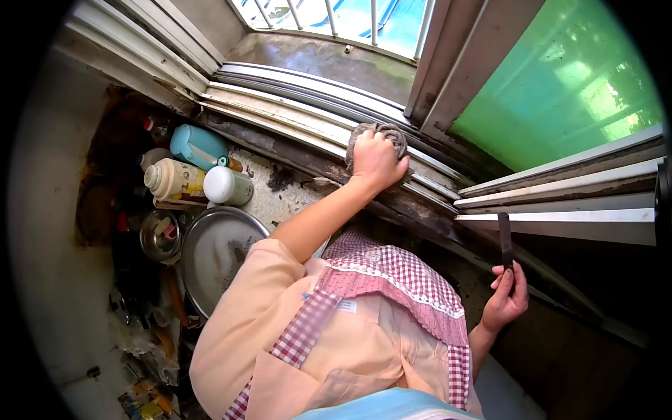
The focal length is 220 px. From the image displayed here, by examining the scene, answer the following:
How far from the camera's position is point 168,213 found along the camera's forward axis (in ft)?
1.976

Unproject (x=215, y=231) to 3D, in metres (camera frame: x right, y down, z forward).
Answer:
(-0.390, 0.069, 0.628)

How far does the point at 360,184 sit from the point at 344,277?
157 mm

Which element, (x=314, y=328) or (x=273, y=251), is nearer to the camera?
(x=314, y=328)

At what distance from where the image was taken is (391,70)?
461 millimetres

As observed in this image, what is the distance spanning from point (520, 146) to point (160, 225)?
3.447ft

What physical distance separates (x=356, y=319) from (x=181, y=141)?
66.5 cm

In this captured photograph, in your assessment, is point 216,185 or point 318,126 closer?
point 318,126

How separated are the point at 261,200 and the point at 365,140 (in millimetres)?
447

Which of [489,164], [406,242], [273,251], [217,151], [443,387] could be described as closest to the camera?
[443,387]

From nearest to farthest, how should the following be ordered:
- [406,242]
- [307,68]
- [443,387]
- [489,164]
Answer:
[443,387]
[489,164]
[307,68]
[406,242]

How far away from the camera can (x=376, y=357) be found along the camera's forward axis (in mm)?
167

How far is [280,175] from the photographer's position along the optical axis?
674mm

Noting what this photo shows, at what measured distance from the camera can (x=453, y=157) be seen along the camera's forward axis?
412 millimetres

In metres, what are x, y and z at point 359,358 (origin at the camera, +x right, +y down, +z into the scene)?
(0.021, 0.135, 0.164)

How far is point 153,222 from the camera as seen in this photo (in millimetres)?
573

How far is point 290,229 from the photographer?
0.330m

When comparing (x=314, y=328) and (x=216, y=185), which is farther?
(x=216, y=185)

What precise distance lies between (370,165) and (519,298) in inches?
12.29

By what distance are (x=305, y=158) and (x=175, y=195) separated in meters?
0.382

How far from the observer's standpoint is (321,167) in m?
0.487

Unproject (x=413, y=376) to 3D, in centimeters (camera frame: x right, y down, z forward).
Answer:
(7.3, 15.9, 15.2)

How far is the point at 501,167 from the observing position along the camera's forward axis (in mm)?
361
